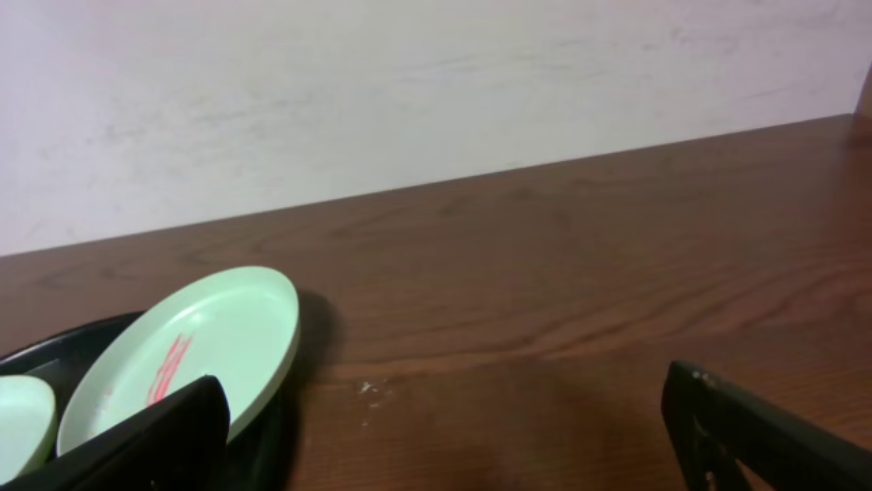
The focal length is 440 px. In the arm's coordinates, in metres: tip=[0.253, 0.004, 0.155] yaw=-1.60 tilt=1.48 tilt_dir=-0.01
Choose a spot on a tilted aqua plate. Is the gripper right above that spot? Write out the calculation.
Tilted aqua plate: at (191, 356)
Where the gripper would land: below the picture
Offset right in the picture ~ -0.222 m
Offset up in the picture ~ 0.196 m
Picture right, in the arm's axes = (cos(yaw), sin(yaw)) = (cos(-1.60), sin(-1.60)) = (-0.029, -1.000)
Picture up, in the arm's axes = (-sin(yaw), cos(yaw)) = (1.000, -0.029)
Move = offset right * picture right + offset up * picture up = -0.222 * (-0.029, -1.000) + 0.196 * (1.000, -0.029) = (0.202, 0.216) m
New position = tip + move = (0.253, 0.004) + (0.202, 0.216) = (0.455, 0.220) m
Distance to move = sqrt(0.202**2 + 0.216**2) = 0.296 m
Lined up (within 0.02 m)? 0.296 >= 0.02, so no
